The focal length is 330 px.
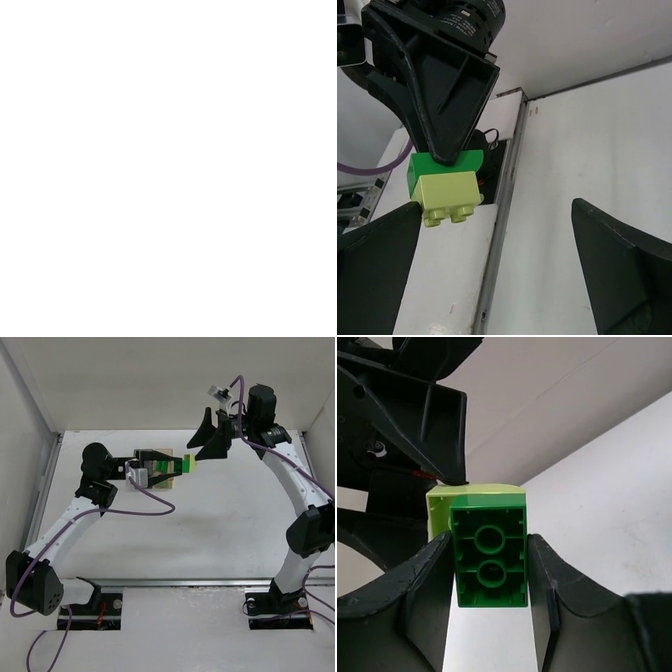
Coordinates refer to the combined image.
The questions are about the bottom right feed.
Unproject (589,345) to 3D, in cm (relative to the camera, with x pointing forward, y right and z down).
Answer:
(68.1, 17.6, -33.0)

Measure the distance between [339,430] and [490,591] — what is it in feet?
0.489

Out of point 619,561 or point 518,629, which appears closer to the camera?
point 619,561

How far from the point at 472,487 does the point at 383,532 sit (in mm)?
111

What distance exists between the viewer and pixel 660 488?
57.2cm

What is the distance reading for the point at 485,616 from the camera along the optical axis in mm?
682

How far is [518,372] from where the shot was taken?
72.5 cm

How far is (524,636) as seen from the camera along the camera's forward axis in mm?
585

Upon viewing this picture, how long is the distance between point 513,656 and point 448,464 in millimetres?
501

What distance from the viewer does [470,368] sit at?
0.725m

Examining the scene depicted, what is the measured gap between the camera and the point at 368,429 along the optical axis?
214 mm

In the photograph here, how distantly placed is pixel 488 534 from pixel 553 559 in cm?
4.3

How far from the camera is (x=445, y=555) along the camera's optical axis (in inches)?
5.00

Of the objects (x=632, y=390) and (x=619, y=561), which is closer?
(x=619, y=561)

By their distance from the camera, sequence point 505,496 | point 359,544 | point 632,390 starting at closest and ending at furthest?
point 505,496
point 359,544
point 632,390

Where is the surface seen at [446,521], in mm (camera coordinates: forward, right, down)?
(161, -28, 8)

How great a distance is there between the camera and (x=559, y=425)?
0.811 m
